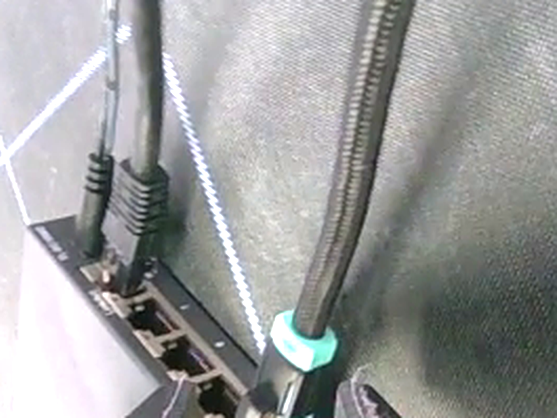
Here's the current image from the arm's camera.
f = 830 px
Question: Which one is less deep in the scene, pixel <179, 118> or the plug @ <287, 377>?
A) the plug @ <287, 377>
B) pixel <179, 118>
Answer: A

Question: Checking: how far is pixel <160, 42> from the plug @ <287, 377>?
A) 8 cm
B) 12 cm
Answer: A

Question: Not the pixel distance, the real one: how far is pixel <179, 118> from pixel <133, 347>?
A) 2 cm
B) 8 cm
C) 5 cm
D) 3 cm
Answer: C

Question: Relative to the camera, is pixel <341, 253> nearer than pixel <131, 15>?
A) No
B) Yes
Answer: B

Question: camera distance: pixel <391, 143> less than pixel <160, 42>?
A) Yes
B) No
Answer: A

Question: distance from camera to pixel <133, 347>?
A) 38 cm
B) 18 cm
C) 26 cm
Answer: B

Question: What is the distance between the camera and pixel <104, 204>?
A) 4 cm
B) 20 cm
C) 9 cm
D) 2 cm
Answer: B

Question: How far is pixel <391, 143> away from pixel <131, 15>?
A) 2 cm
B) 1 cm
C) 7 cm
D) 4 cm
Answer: C

